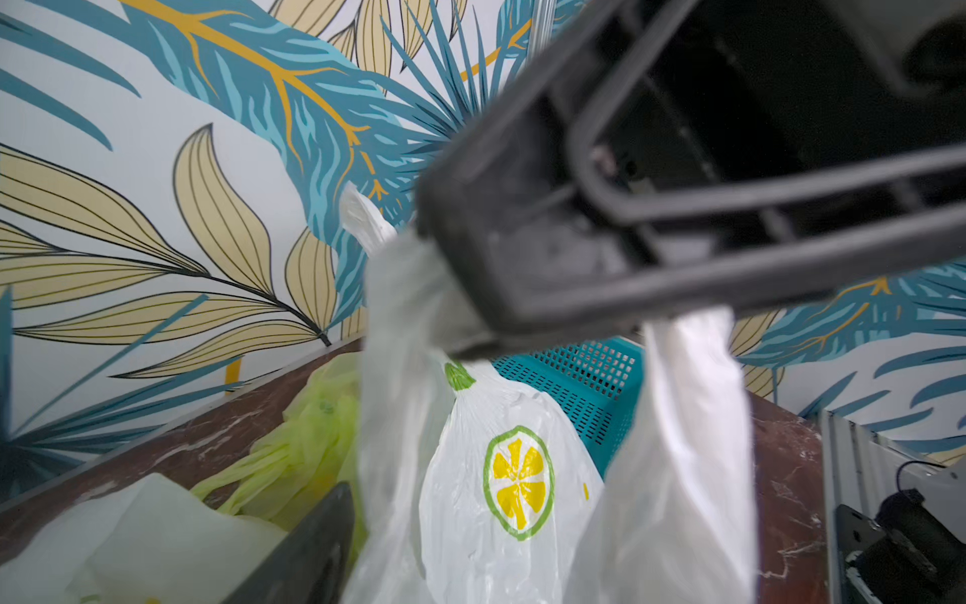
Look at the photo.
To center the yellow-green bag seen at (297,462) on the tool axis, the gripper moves 17.6 centimeters left and 18.6 centimeters down.
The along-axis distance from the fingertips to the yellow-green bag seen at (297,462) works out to 16.0 centimeters.
